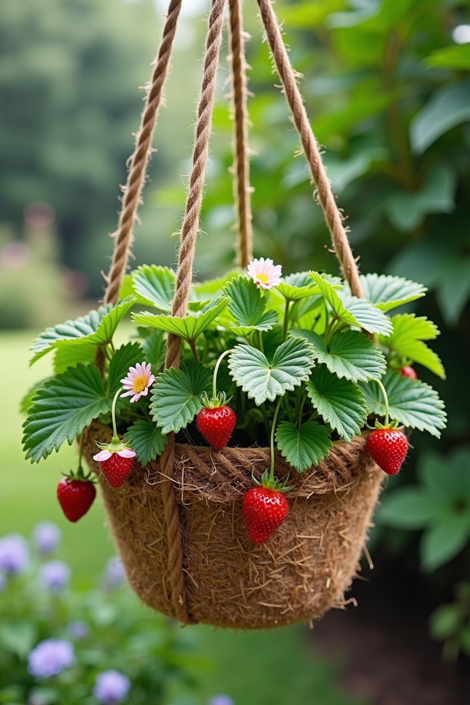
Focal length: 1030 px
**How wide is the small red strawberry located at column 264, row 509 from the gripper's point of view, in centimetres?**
3 centimeters

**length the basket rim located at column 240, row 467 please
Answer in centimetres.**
20 centimeters

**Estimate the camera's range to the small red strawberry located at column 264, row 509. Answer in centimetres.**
68 centimeters

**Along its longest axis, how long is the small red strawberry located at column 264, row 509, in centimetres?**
5 centimeters

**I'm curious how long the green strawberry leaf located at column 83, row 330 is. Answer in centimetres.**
9 centimeters

